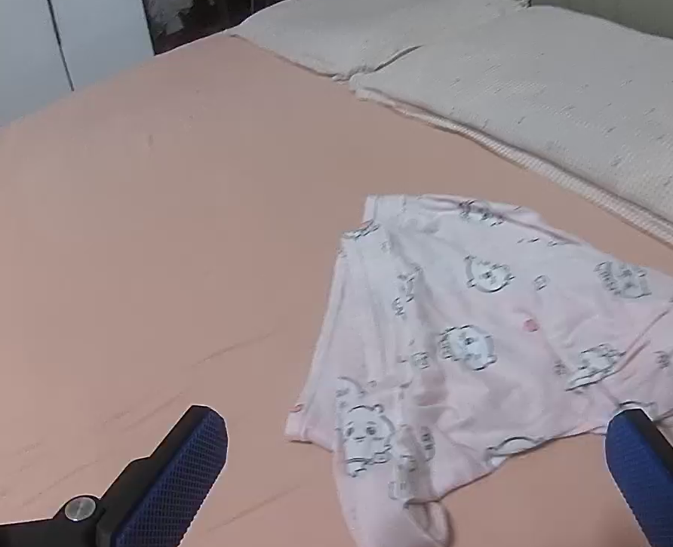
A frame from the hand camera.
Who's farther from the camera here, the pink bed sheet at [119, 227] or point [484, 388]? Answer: the pink bed sheet at [119, 227]
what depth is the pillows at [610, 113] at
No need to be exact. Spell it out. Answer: four hundred eighteen millimetres
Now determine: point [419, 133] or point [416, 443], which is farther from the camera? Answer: point [419, 133]
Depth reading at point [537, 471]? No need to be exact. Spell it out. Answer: two hundred twenty millimetres
